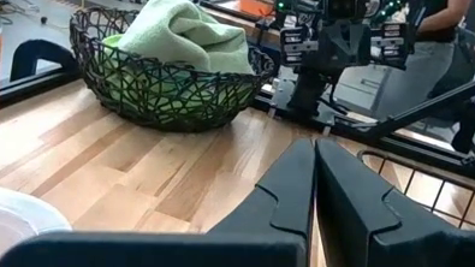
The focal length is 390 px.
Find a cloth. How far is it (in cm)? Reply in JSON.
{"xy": [173, 34], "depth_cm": 51.1}
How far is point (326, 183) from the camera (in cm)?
8.6
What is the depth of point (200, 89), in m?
0.528
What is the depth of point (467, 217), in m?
0.585
